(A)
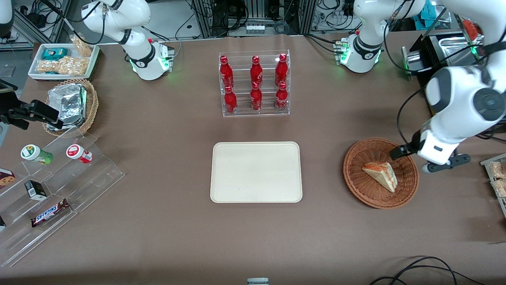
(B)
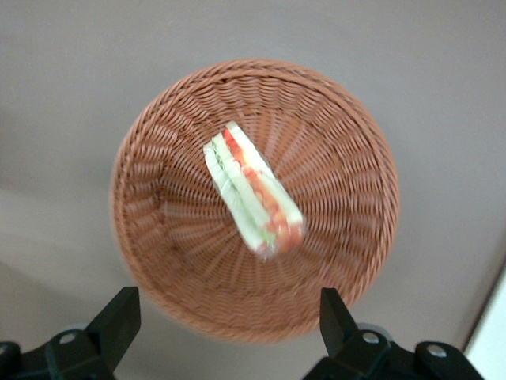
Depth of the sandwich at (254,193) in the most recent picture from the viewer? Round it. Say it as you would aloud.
Twenty-six centimetres

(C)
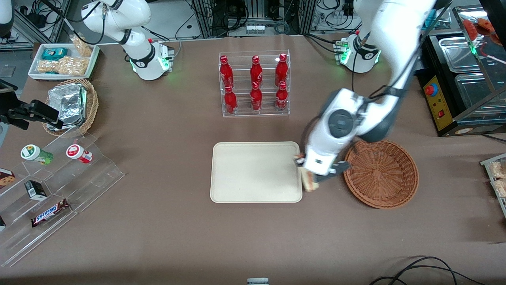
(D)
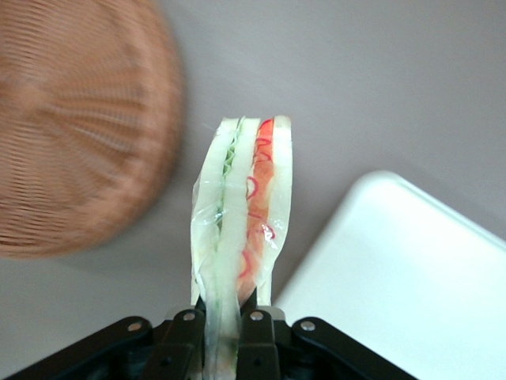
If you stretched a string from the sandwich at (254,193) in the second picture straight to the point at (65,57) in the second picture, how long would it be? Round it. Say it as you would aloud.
Twenty-seven centimetres

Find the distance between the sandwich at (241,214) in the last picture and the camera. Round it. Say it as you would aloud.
Fourteen centimetres

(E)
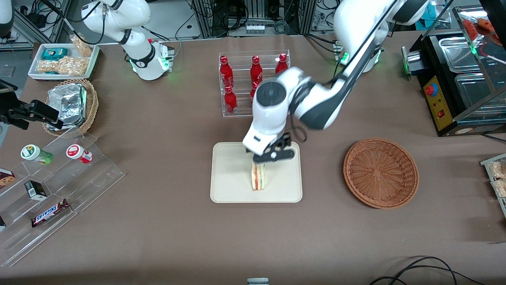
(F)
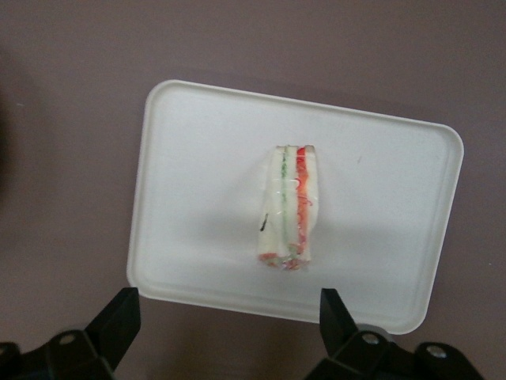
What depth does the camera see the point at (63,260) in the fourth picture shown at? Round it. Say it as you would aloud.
Thirty-four centimetres

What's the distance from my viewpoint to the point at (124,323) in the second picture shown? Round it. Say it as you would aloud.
Thirteen centimetres

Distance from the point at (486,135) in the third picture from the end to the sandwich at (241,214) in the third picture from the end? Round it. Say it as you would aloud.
Twenty-nine centimetres

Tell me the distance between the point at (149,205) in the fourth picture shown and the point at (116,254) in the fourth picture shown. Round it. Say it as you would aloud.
Seven centimetres

